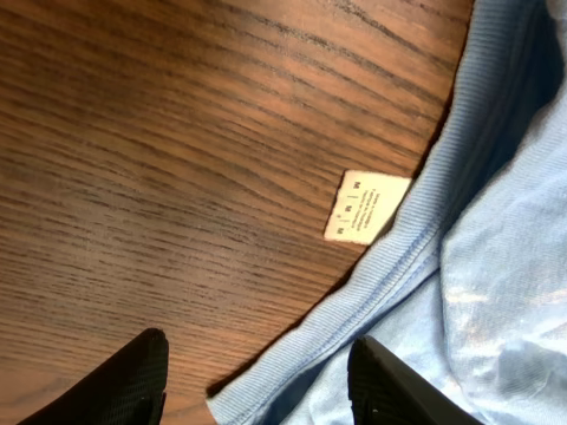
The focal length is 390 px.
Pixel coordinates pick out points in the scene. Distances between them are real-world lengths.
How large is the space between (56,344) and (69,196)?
64mm

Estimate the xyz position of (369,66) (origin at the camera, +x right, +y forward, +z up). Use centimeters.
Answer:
(2.4, 11.0, 4.1)

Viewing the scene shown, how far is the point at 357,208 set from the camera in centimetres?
13.2

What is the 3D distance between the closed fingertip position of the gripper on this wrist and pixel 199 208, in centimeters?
4.9

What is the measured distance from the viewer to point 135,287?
0.435 ft

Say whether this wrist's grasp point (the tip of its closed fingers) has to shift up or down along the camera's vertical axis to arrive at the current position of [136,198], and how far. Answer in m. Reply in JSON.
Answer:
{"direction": "up", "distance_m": 0.038}

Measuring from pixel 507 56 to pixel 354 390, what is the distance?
4.02 inches

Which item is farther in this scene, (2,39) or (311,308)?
(311,308)

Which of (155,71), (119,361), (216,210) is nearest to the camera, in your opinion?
(119,361)

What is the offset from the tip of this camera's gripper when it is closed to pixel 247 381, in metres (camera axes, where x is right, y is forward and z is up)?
(-0.009, 0.068, -0.039)

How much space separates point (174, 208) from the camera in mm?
121

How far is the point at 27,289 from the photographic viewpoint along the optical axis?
126 millimetres

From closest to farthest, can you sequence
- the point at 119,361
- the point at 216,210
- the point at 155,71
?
the point at 119,361 < the point at 155,71 < the point at 216,210

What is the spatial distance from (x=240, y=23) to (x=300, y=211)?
0.060 meters

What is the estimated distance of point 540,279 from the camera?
0.523 feet

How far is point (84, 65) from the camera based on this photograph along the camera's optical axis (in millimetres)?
97

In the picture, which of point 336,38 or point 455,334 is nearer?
point 336,38

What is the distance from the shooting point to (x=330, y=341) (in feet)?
0.522

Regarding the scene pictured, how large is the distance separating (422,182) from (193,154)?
0.075 meters

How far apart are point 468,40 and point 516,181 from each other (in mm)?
53

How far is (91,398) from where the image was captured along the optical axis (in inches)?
2.29

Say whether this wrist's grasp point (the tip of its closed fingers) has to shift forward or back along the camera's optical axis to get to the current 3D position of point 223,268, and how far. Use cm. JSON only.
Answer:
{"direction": "forward", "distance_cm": 4.0}

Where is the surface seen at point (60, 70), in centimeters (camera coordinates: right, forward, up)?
(-5.8, 9.7, 3.7)

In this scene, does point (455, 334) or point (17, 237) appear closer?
point (17, 237)

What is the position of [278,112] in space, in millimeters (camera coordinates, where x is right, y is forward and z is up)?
(-2, 112, 29)

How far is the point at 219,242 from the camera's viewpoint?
129mm
